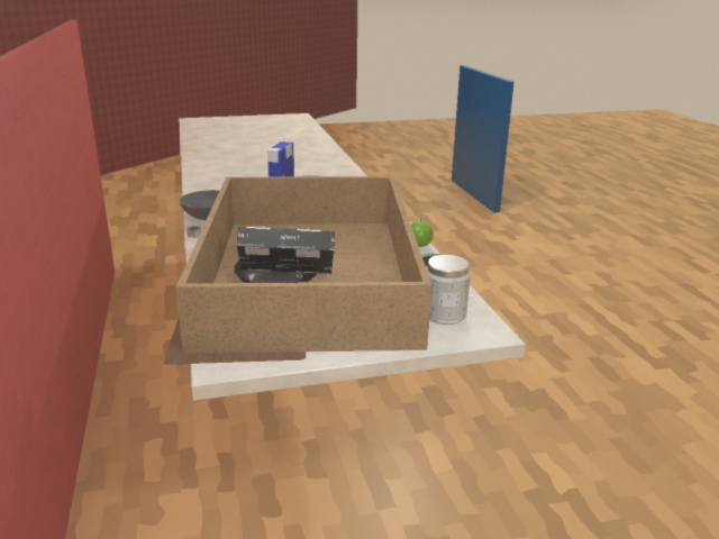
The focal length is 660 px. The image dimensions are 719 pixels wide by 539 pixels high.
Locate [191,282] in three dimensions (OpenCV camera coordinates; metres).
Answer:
(-0.277, 0.021, 1.083)

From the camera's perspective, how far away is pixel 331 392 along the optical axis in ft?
7.00

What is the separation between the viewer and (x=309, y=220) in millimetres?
1610

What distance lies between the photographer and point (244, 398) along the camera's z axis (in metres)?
2.10

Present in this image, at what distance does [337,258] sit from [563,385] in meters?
1.13

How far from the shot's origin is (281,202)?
1588 millimetres

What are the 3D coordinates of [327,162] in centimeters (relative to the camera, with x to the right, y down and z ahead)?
(-10.5, -35.0, 215.0)

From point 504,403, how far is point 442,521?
557 mm

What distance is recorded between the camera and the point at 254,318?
3.448ft

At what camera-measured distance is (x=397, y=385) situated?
7.131 feet

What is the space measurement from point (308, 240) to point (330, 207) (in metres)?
0.41

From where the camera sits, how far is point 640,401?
83.40 inches

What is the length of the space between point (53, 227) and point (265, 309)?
3.258ft

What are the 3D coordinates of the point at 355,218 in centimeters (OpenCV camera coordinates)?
(-1.0, -12.5, 161.4)

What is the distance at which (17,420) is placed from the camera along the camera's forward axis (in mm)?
1272

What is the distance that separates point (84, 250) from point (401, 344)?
1.51 metres

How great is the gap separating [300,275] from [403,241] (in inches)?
8.55

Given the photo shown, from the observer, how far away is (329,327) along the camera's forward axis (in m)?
1.06
